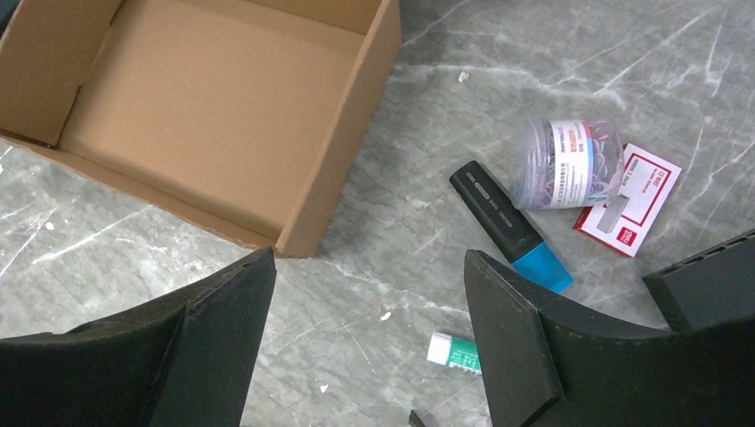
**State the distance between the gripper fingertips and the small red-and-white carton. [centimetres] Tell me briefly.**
From the end effector fingertips to the small red-and-white carton it is 19.8 centimeters.

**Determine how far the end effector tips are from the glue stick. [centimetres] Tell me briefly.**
The Euclidean distance from the gripper fingertips to the glue stick is 13.2 centimeters.

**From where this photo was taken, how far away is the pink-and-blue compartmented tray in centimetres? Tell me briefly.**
This photo doesn't show any pink-and-blue compartmented tray.

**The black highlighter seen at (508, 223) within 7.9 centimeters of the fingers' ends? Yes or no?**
no

